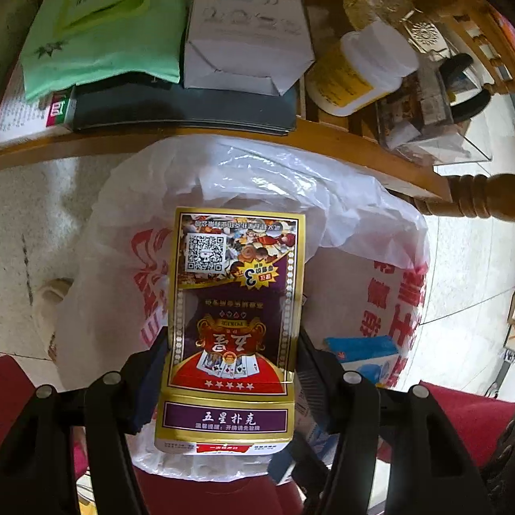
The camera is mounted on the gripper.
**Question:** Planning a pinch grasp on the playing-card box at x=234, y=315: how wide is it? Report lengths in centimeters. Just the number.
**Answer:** 5.6

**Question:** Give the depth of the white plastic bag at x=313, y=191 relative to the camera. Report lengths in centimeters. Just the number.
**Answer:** 10.8

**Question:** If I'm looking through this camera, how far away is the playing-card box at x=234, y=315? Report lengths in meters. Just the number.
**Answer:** 0.103

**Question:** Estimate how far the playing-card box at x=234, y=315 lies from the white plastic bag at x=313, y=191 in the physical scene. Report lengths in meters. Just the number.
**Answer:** 0.068

